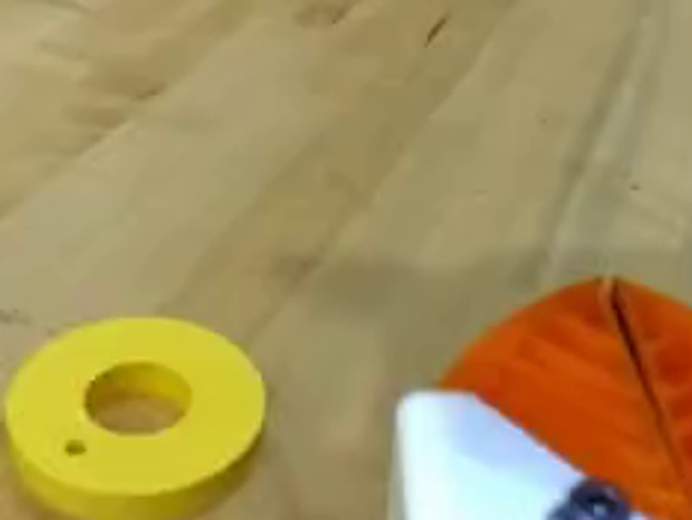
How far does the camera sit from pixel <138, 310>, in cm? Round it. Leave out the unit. 44
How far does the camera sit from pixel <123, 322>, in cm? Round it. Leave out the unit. 41
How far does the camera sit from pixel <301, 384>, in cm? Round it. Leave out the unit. 41
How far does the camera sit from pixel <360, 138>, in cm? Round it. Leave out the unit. 57
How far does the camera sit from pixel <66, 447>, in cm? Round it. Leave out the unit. 36
